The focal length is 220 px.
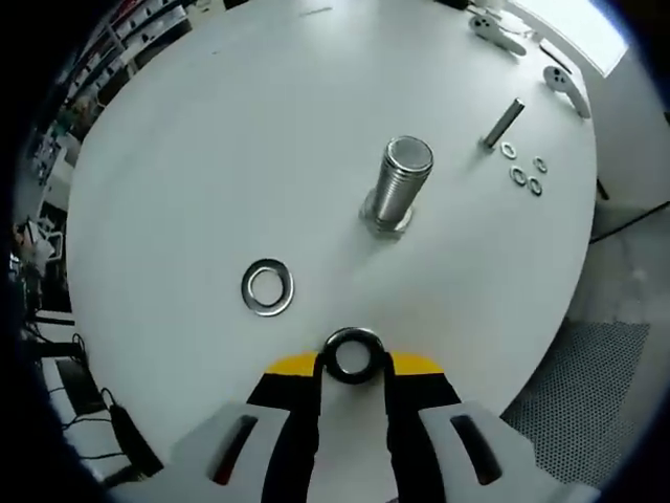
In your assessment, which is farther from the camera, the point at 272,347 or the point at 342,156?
the point at 342,156

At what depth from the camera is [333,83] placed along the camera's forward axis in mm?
166

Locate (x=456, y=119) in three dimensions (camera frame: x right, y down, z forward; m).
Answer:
(0.097, -0.122, 0.156)

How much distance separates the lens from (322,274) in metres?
0.133

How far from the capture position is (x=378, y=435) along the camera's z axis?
113 mm

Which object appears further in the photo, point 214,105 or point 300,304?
point 214,105

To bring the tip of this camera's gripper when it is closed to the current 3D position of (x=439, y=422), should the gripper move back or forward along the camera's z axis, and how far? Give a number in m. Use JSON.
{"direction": "back", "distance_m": 0.075}

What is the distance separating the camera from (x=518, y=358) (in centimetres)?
11.9

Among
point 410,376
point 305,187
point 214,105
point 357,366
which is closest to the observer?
point 410,376

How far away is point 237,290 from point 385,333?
0.324ft

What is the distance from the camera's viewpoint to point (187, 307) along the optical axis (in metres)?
0.130

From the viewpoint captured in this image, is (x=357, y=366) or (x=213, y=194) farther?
(x=213, y=194)

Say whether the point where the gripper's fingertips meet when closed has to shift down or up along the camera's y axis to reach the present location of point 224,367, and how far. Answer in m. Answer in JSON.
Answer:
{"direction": "down", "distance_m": 0.027}

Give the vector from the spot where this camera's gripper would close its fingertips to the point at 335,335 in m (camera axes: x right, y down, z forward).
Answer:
(-0.006, -0.003, 0.001)

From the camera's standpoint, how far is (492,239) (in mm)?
136

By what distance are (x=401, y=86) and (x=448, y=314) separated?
0.204m

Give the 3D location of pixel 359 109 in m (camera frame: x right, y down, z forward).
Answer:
(0.009, -0.123, 0.158)

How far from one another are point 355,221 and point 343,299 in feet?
0.159

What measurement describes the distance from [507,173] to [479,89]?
0.124 m

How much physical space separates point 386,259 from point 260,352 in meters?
0.100

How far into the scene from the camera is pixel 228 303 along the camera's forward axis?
13.1 cm

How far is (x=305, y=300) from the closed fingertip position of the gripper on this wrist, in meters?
0.034

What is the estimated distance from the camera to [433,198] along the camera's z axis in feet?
0.464

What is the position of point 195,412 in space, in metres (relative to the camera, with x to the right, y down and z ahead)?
(-0.127, 0.129, 0.114)

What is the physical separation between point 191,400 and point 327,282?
0.154 metres

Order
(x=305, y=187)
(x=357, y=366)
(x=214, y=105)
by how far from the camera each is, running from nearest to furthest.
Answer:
1. (x=357, y=366)
2. (x=305, y=187)
3. (x=214, y=105)

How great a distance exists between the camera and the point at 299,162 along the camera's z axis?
14.8 cm
